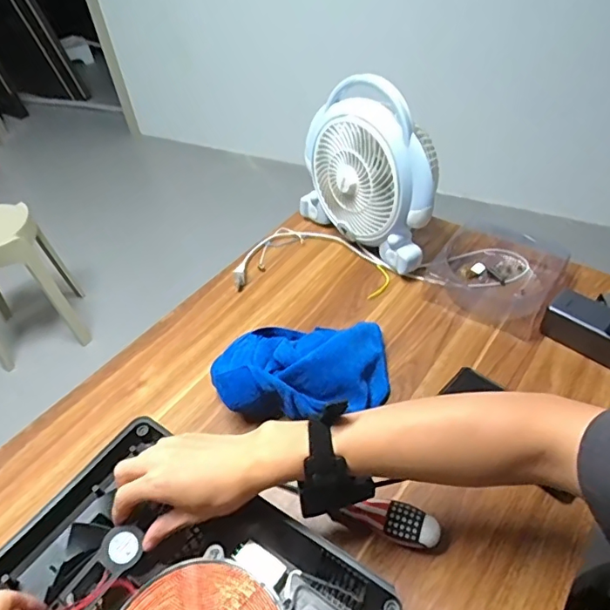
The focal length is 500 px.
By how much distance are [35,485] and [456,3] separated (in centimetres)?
106.7

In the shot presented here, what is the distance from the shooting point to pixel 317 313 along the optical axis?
0.740 metres

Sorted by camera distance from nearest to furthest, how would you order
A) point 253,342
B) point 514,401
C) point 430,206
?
point 514,401 < point 253,342 < point 430,206

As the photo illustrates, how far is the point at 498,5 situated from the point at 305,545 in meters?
0.911

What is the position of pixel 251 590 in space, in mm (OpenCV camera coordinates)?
(-46, 245, 434)

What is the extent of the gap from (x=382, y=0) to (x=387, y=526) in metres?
1.202

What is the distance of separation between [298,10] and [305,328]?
4.288 ft

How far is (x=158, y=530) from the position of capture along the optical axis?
451 millimetres

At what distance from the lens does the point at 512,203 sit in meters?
2.092

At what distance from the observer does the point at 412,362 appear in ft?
2.149

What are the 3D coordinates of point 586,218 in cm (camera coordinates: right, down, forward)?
(108.4, -33.3, 188.6)

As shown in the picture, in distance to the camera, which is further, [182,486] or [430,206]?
[430,206]

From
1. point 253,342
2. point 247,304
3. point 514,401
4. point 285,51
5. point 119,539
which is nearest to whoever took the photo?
point 514,401

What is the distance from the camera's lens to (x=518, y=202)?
6.762 ft

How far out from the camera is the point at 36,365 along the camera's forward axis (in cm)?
173.6

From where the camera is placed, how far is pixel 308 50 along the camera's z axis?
5.678 feet

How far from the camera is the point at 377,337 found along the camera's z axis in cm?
66.5

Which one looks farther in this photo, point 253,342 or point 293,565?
point 253,342

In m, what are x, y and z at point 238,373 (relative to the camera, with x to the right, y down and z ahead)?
(-0.077, 0.079, 0.578)

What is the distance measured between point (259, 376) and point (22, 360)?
1.464 metres

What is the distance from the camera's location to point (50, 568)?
469mm

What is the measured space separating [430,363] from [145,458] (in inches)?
14.58

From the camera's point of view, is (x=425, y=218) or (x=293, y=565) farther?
(x=425, y=218)
